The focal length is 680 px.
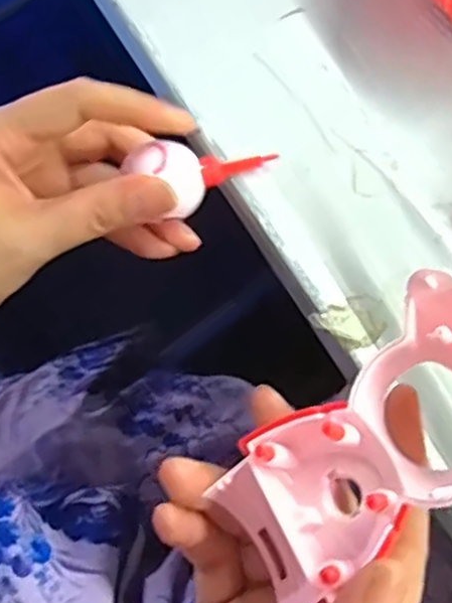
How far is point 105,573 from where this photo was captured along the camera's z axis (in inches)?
15.47

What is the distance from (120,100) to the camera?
26.2cm

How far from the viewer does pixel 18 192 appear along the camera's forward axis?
0.27 meters

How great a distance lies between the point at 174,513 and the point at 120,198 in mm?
114

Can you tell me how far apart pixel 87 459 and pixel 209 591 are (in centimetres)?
23.5

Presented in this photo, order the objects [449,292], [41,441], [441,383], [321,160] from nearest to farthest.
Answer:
[449,292]
[441,383]
[321,160]
[41,441]

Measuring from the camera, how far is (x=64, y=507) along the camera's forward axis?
16.38 inches

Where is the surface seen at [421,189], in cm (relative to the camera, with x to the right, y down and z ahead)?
(8.4, -4.8, 28.1)

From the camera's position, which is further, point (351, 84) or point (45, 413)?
point (45, 413)

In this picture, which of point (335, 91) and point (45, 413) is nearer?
point (335, 91)

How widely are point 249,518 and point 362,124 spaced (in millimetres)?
169

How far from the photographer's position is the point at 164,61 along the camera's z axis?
0.31 m

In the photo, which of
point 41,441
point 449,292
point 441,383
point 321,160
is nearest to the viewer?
point 449,292

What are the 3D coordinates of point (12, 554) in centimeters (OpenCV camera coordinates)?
(-10.6, 12.5, 38.3)

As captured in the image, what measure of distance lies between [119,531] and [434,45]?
0.31 metres

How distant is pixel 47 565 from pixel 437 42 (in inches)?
13.00

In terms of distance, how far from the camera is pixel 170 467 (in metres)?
0.22

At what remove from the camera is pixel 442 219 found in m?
0.28

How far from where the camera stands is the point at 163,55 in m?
0.31

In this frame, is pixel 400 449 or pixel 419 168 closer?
pixel 400 449

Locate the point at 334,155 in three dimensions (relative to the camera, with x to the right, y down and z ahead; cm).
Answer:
(4.8, -6.4, 28.8)

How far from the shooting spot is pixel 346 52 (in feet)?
1.00

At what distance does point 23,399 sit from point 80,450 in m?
0.06
